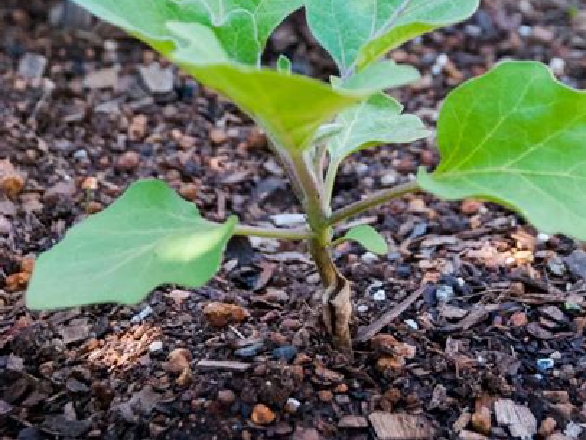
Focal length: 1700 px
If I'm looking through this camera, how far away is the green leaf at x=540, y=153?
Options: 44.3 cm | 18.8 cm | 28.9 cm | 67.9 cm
67.9 cm

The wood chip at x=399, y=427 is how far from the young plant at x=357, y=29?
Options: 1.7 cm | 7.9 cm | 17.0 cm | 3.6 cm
17.0 cm

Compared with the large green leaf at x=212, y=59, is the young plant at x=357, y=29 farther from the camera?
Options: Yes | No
Yes

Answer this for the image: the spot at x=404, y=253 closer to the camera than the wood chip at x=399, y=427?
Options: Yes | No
No

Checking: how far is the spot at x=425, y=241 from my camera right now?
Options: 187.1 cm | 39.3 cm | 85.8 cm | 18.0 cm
85.8 cm

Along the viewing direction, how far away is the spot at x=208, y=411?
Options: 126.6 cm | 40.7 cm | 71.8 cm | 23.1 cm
71.8 cm

